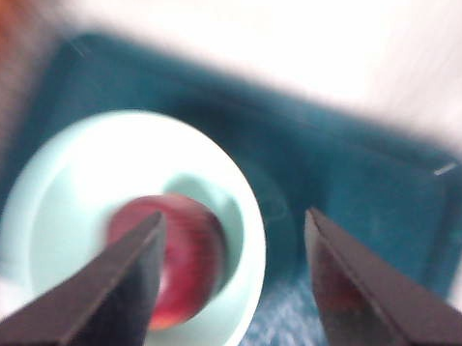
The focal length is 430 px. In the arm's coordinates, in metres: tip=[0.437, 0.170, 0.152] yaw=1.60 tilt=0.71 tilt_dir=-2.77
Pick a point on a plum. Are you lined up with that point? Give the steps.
Plum: pixel (182, 252)
Where the gripper would land if lowered straight down: (293, 237)
Gap right in the picture: about -0.043 m
Gap up in the picture: about -0.009 m
Picture right, in the arm's axes = (cos(yaw), sin(yaw)) = (cos(1.60), sin(1.60)) = (-0.029, 1.000)
Picture up, in the arm's axes = (-sin(yaw), cos(yaw)) = (-1.000, -0.029)
Move = gap right * picture right + gap up * picture up = -0.043 * (-0.029, 1.000) + (-0.009) * (-1.000, -0.029) = (0.010, -0.043) m
Target = tip + move = (0.437, 0.170) + (0.010, -0.043) = (0.447, 0.127) m
Length of the move = sqrt(0.010^2 + (-0.043)^2) = 0.044 m
Lined up (within 0.02 m)? 0.044 >= 0.02, so no
